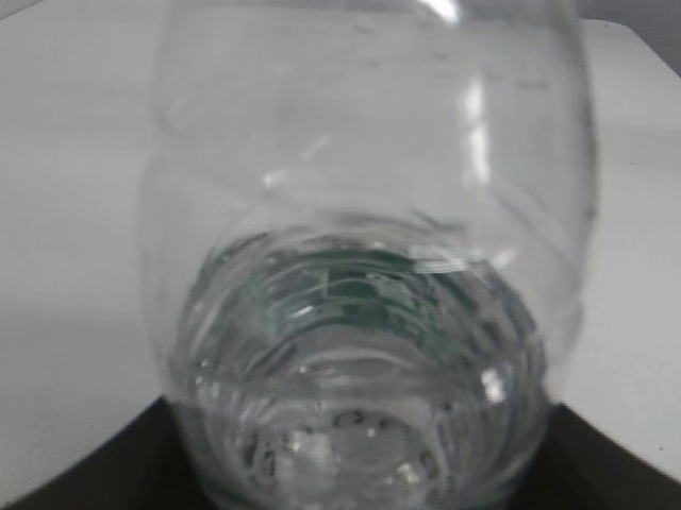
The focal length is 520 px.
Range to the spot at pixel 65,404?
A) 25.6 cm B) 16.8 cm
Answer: B
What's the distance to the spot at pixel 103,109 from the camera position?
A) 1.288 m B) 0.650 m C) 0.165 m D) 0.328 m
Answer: D
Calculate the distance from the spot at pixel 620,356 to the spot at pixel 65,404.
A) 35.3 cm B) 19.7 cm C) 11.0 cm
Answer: B
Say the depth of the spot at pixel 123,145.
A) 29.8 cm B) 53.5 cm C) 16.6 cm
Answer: A
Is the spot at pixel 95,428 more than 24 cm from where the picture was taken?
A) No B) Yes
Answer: A
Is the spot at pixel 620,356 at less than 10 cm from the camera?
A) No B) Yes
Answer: A
